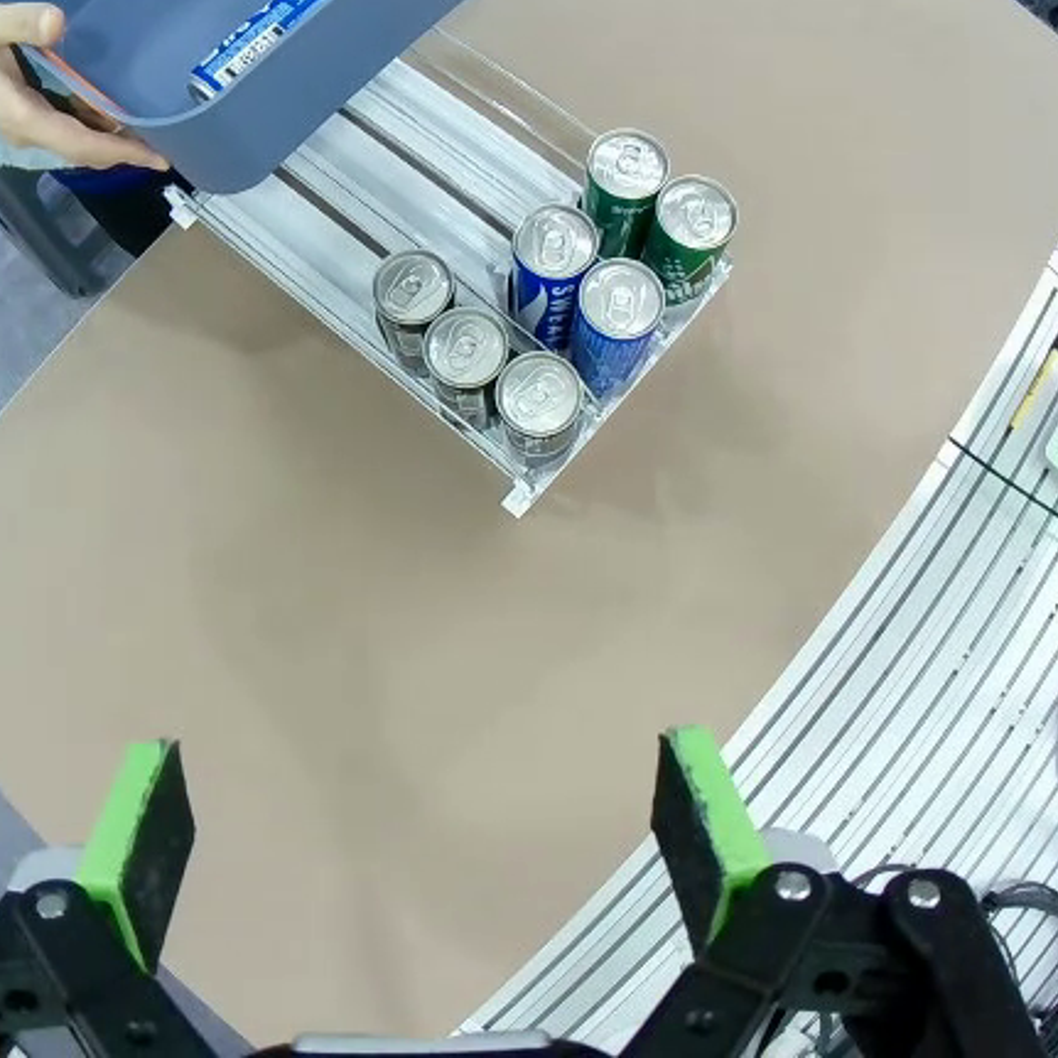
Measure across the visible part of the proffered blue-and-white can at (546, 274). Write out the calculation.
True span ~ 4.0 cm
Edges: (514, 264), (577, 284)
Span in pixels = sqrt((577 - 514)**2 + (284 - 264)**2) = 66 px
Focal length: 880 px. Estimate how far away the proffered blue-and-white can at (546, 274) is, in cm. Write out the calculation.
Depth = focal length * true span / span in pixels = 880 * 4.0 / 66 = 53.3 cm
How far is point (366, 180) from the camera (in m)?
0.684
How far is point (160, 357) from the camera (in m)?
0.677
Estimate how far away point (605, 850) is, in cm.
58.0
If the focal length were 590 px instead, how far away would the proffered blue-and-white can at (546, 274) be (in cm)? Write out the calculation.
Depth = focal length * true span / span in pixels = 590 * 4.0 / 66 = 35.8 cm
